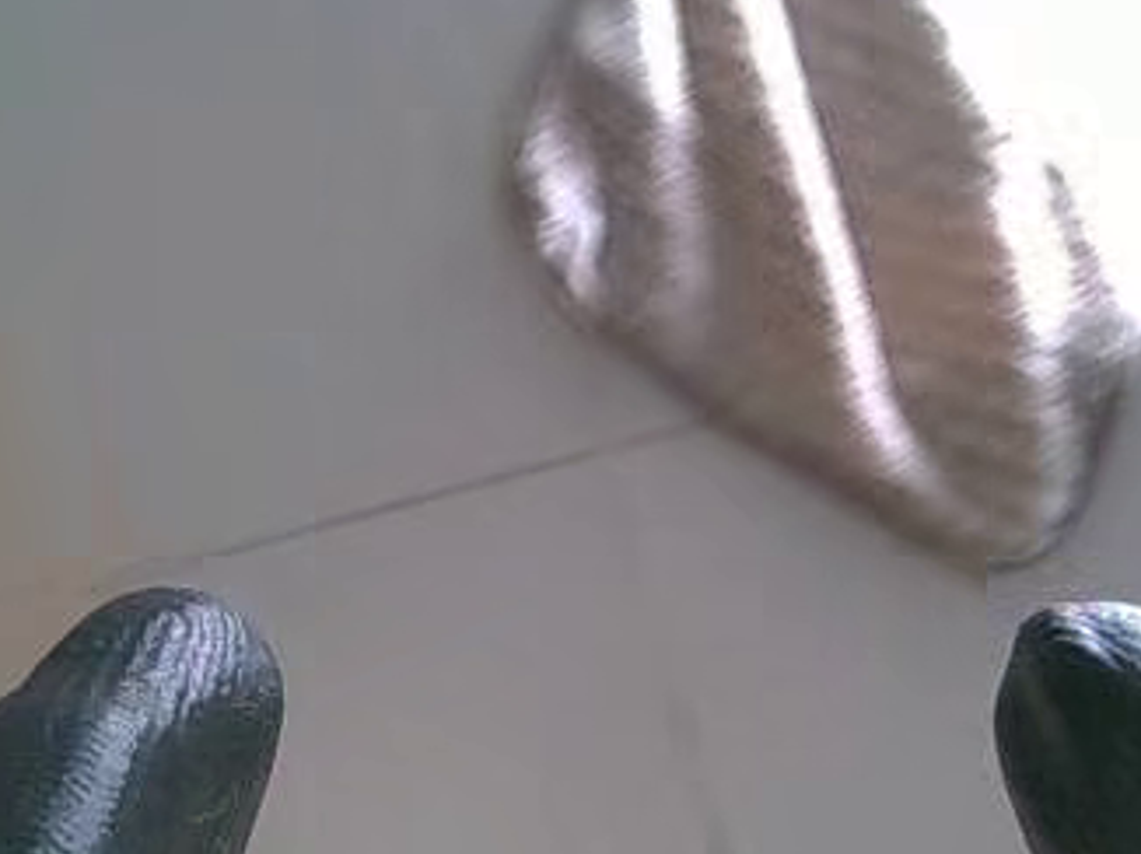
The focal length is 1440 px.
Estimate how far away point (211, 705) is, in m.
0.088
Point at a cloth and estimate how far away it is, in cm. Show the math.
Pixel: (768, 183)
Opposite edges: (560, 292), (948, 41)
Apparent size = √((948 − 560)² + (292 − 41)²) = 462 px
Real size ≈ 14.0 cm
Depth = focal length × real size ÷ apparent size = 1440 × 14.0 ÷ 462 = 43.6 cm
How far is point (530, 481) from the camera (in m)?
0.460
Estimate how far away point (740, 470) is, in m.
0.450
